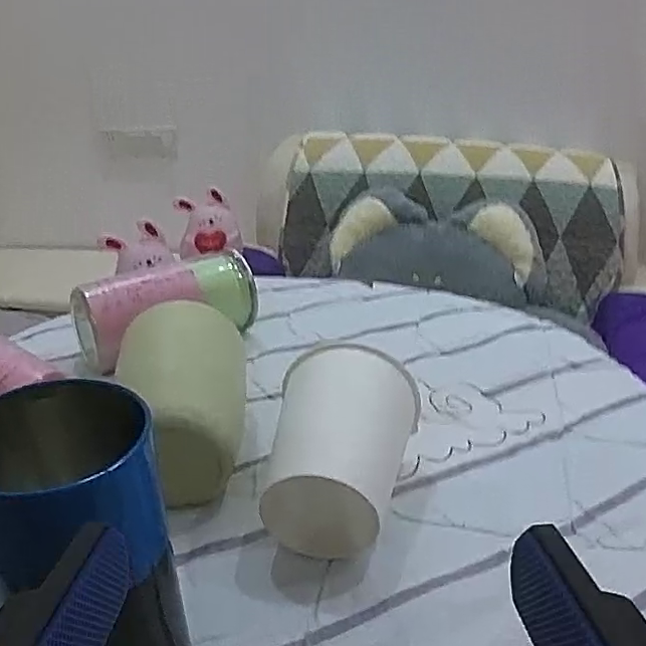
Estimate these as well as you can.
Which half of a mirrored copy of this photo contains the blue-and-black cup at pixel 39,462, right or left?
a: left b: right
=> b
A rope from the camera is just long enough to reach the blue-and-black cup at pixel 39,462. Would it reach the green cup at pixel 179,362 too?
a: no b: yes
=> a
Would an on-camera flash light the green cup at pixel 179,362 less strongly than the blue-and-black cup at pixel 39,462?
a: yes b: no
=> a
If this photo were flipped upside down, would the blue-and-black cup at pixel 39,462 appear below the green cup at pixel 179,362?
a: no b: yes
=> a
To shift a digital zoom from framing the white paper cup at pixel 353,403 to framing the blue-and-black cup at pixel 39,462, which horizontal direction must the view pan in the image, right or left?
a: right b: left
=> b
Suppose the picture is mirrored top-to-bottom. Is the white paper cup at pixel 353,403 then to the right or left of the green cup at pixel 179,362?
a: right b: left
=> a
